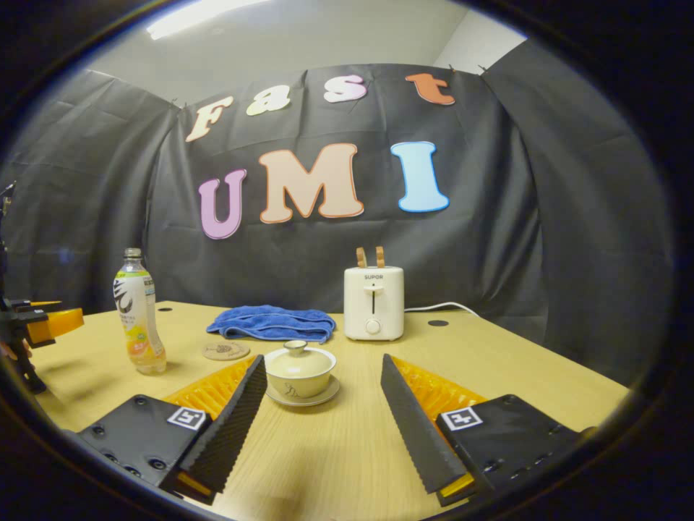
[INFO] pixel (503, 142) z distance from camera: 63 centimetres
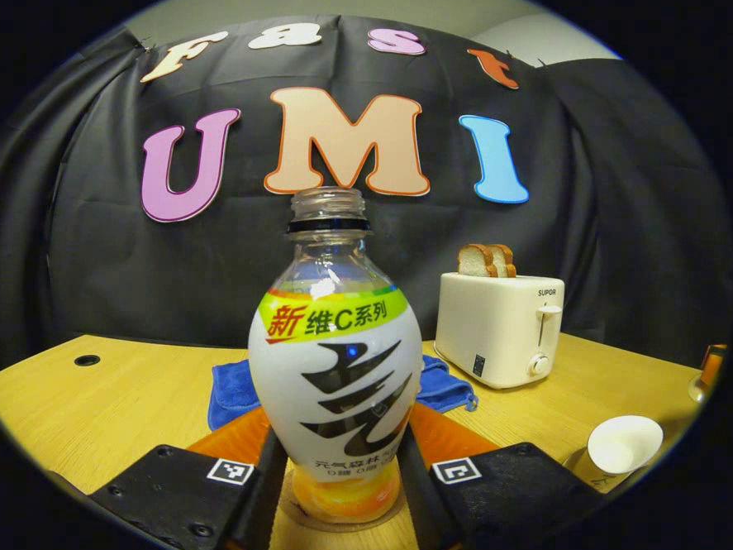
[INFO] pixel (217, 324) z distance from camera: 48 centimetres
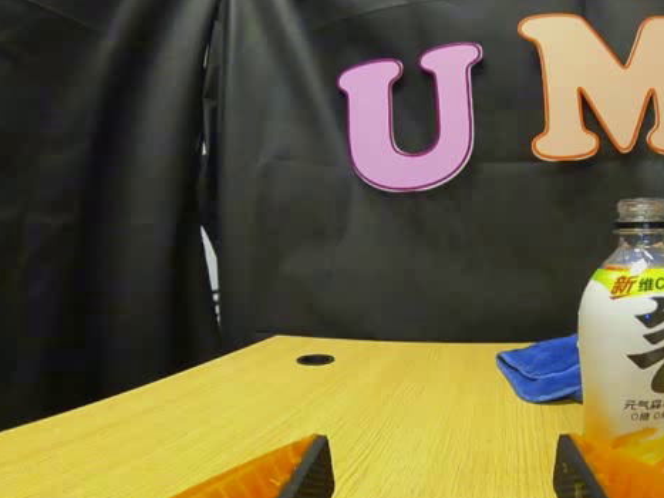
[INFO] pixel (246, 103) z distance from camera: 82 centimetres
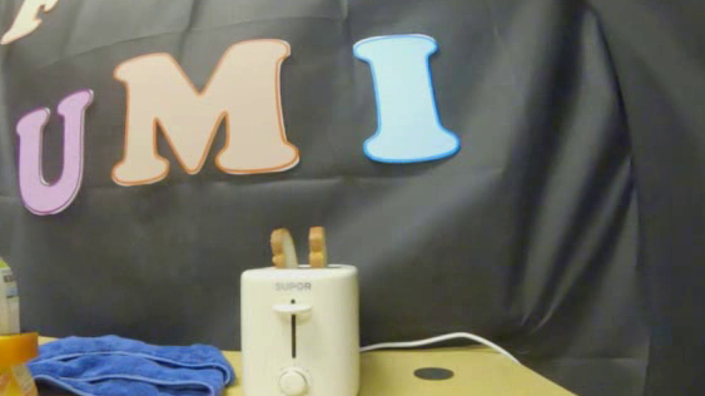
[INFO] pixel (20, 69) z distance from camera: 82 centimetres
